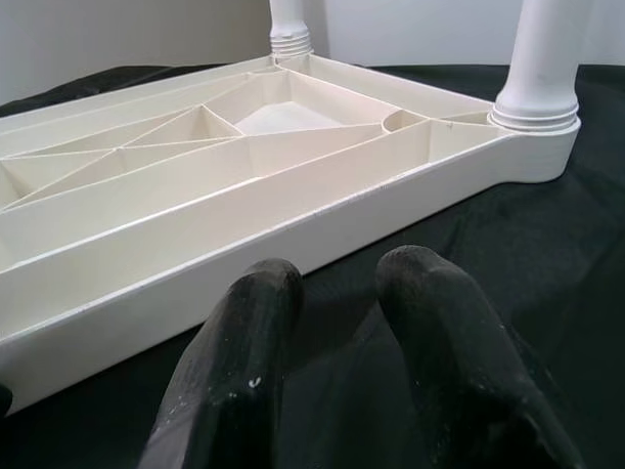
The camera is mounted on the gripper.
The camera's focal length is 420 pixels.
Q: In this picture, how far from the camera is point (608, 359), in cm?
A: 14.5
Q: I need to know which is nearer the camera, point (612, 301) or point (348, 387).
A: point (348, 387)
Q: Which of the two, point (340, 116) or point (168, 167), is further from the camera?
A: point (340, 116)
